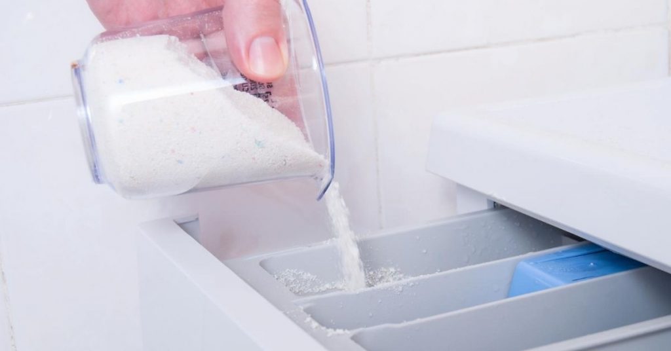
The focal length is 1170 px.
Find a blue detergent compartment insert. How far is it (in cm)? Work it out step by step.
Position in the image: (567, 268)
Edges: (513, 279), (643, 264)
Size in pixels = sqrt((643 - 513)**2 + (279 - 264)**2) = 131 px
True size ~ 5.0 cm
Distance = focal length * true size / size in pixels = 1170 * 5.0 / 131 = 44.7 cm
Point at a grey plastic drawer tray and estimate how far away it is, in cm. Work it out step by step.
Position in the image: (417, 249)
Edges: (229, 265), (565, 233)
Size in pixels = sqrt((565 - 229)**2 + (265 - 233)**2) = 338 px
True size ~ 14.2 cm
Distance = focal length * true size / size in pixels = 1170 * 14.2 / 338 = 49.2 cm
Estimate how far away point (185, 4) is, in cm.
49.2
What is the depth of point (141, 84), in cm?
41.3
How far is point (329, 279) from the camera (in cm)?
46.8
